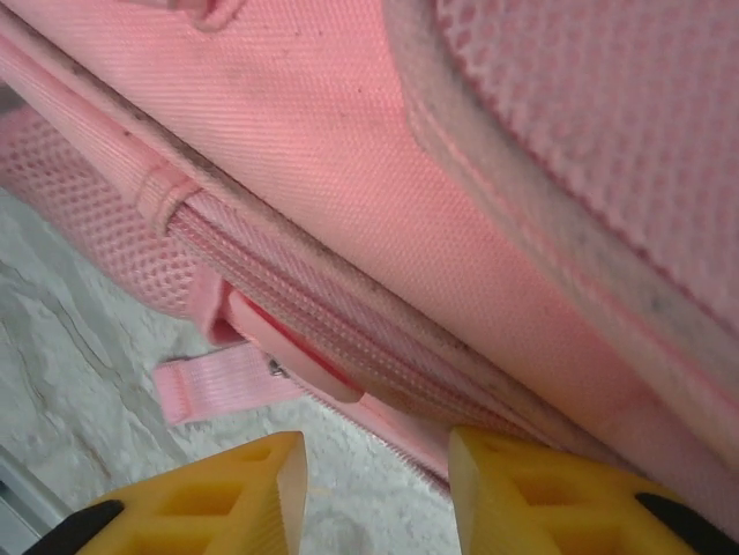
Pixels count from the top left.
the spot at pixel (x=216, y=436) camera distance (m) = 0.189
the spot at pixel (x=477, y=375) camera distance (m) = 0.075
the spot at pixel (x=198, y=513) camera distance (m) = 0.071
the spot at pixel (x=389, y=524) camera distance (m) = 0.169
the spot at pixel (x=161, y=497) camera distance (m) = 0.065
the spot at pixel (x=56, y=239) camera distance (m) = 0.210
